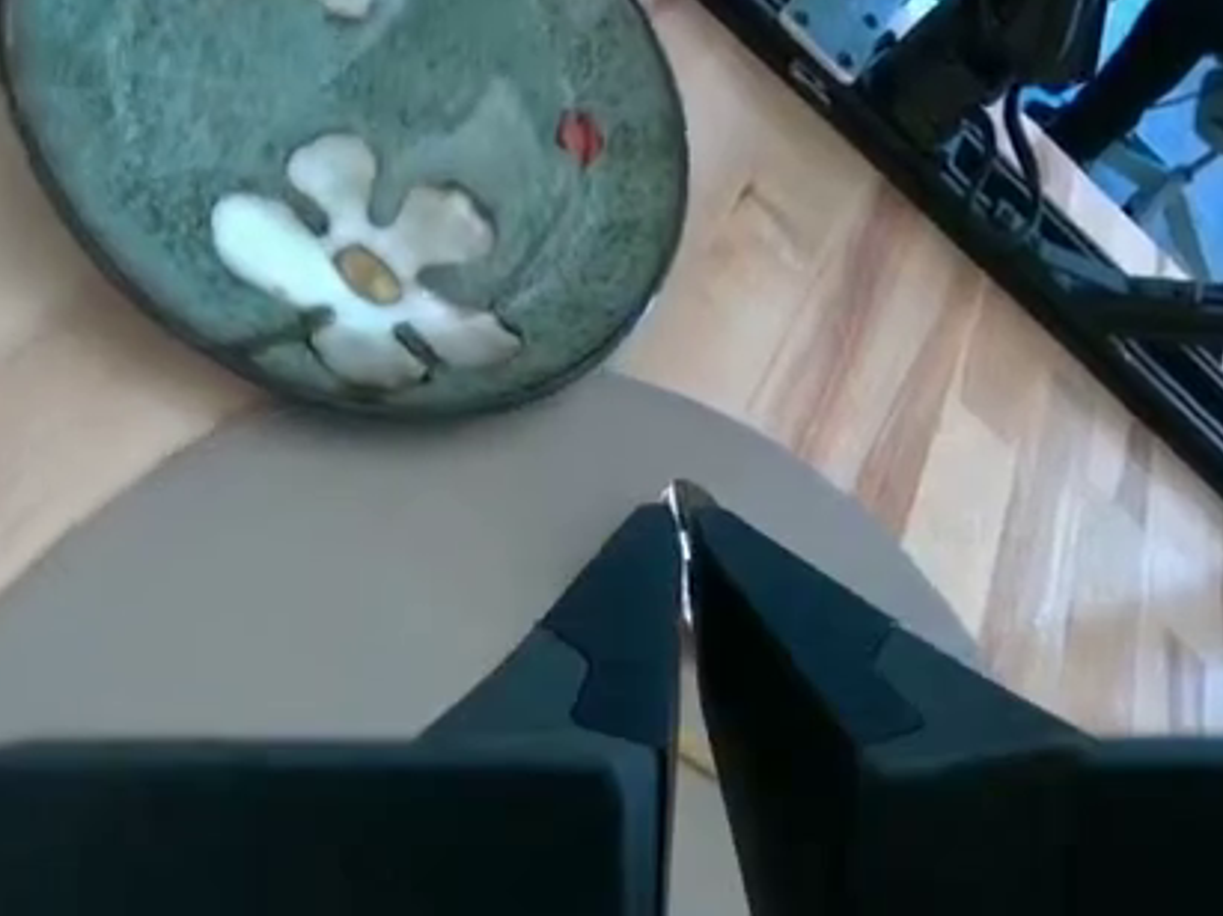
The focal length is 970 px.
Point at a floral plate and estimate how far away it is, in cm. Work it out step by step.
Position in the image: (346, 102)
Opposite edges: (22, 130), (682, 130)
Size in pixels = 682 - 22 = 660 px
Physical size: about 20.3 cm
Distance = focal length * physical size / size in pixels = 970 * 20.3 / 660 = 29.8 cm
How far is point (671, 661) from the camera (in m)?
0.070
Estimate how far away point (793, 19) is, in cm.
48.1
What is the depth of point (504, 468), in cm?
30.3
